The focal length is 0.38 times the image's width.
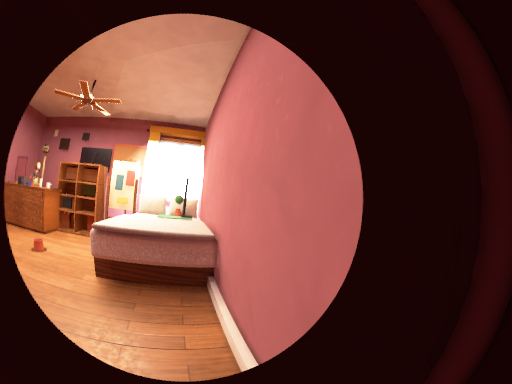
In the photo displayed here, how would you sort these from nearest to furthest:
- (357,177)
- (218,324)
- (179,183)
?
(357,177), (218,324), (179,183)

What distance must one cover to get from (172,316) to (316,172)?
4.758 feet

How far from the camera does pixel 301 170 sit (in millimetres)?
615

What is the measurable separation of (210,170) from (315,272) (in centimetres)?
247.8

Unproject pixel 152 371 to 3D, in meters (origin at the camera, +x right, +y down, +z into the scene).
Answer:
(-0.536, 0.929, 0.589)

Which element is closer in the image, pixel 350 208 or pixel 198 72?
pixel 350 208

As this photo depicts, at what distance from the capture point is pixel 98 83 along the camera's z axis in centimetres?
228.7

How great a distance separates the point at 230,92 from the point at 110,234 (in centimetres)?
196.9

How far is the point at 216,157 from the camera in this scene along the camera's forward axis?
92.49 inches

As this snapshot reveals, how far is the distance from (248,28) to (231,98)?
86.3 centimetres

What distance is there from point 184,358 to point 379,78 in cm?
129.1

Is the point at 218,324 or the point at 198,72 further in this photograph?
the point at 198,72

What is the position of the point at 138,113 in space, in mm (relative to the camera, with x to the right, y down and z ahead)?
(-2794, -1867, 3765)

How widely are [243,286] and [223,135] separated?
159.2cm

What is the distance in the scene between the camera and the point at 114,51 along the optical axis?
165.1 cm

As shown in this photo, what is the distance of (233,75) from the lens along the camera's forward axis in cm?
204.2

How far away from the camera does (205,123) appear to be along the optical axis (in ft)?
14.779

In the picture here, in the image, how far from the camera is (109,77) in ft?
7.244

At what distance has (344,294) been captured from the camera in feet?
0.053

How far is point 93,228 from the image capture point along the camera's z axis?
4.452 ft

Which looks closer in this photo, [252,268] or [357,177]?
[357,177]

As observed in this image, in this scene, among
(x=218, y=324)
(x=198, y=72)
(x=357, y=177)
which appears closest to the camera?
(x=357, y=177)

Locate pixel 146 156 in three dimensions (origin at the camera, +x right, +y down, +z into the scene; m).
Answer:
(-2.527, -0.819, 3.936)
